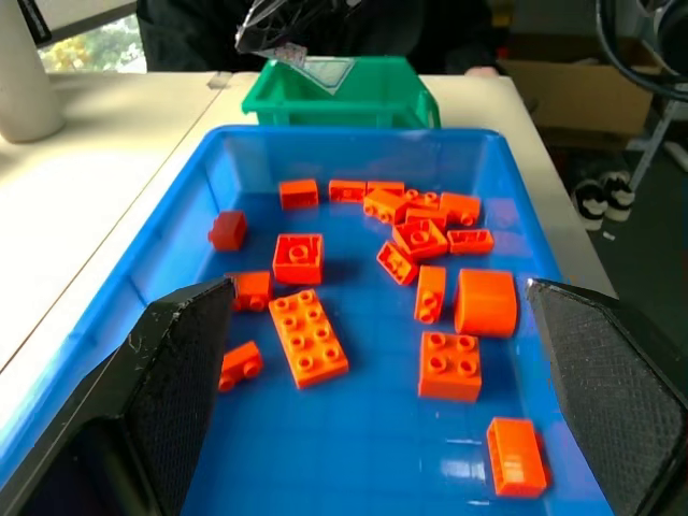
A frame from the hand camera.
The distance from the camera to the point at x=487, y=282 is 24.1 cm.
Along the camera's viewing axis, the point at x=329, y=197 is 35.3 cm out.
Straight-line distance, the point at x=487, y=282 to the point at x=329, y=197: 15.9 cm.
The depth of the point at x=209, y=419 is 7.8 cm.
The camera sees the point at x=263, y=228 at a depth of 32.9 cm.
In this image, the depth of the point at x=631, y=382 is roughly 6.4 cm.
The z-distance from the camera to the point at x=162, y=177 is 39.8 cm.
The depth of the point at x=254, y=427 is 21.3 cm.
